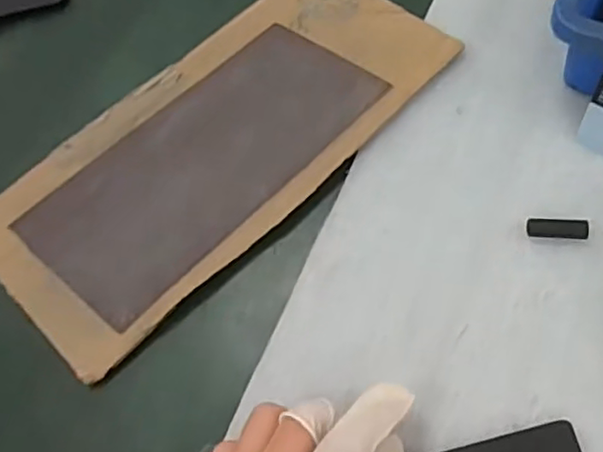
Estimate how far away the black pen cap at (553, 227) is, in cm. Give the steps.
Edges: (525, 228), (589, 230)
Real span ≈ 3.3 cm
Apparent span = √((589 - 525)² + (230 - 228)²) = 64 px
Focal length ≈ 620 px
Depth = focal length × real span / apparent span = 620 × 3.3 / 64 = 32.0 cm
